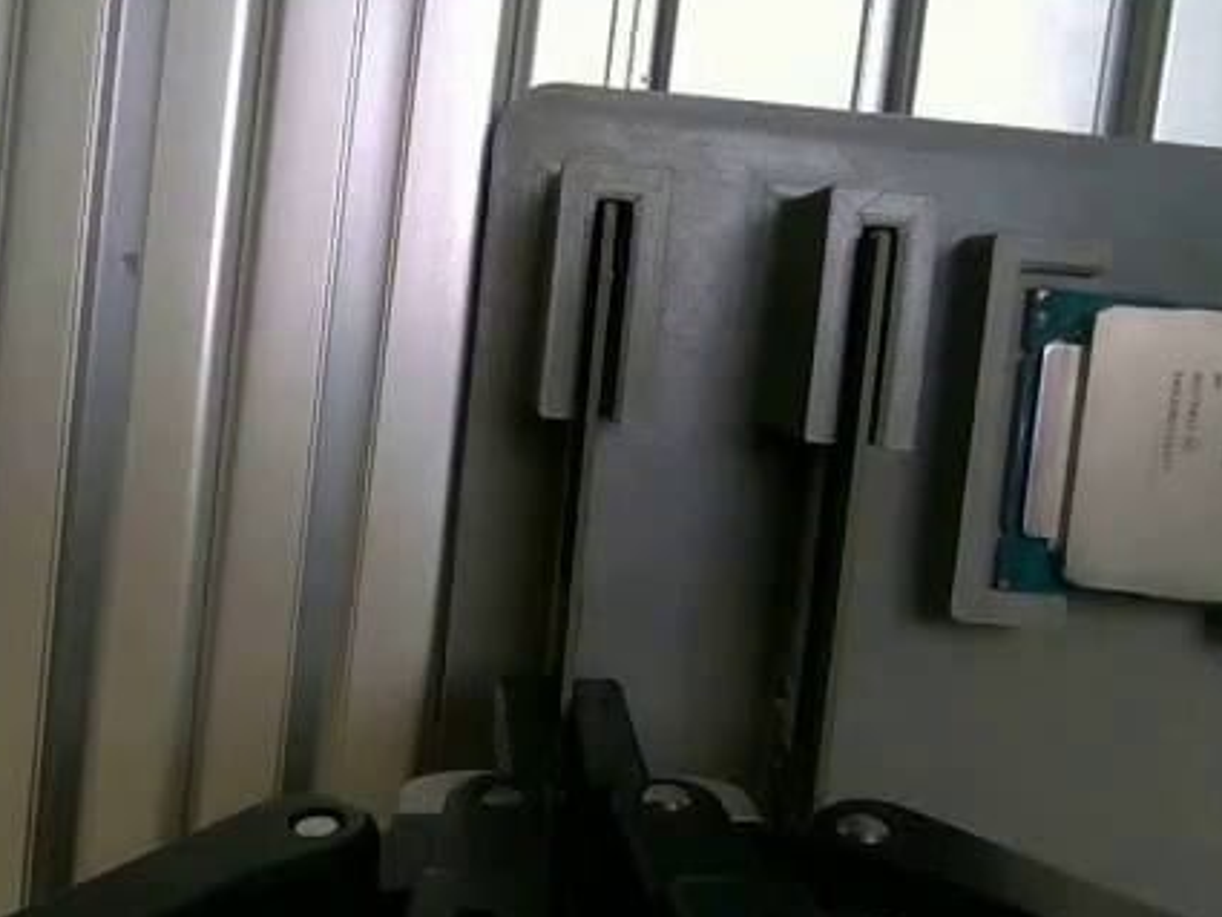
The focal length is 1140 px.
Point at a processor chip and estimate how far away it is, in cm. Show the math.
Position in the image: (1206, 435)
Edges: (1185, 598), (1221, 312)
Size in pixels = sqrt((1221 - 1185)^2 + (598 - 312)^2) = 288 px
Physical size: about 4.2 cm
Distance = focal length * physical size / size in pixels = 1140 * 4.2 / 288 = 16.6 cm
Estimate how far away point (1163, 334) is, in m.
0.161
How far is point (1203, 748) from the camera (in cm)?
17.9
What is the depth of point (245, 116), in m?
0.182
